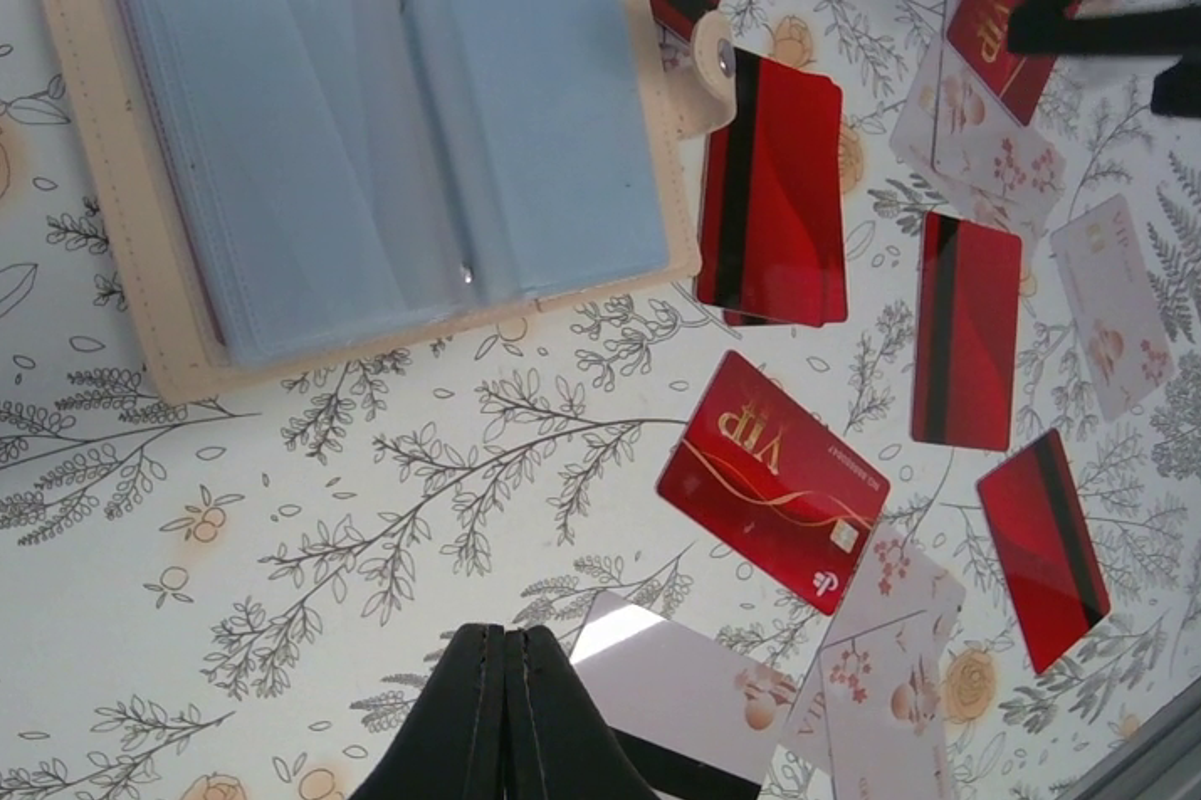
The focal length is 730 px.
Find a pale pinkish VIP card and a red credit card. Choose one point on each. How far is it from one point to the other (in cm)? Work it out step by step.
Pale pinkish VIP card: at (1096, 244), depth ≈ 30.4 cm
Red credit card: at (1027, 488), depth ≈ 28.5 cm
Offset across the image ≈ 11.0 cm
Depth offset = 30.4 - 28.5 = 1.9 cm
Total distance = √(offset across the image² + depth offset²) = √(11.0² + 1.9²) = 11.2 cm
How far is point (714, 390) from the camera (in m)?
0.23
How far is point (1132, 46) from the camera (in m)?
0.20
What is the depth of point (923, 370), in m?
0.26
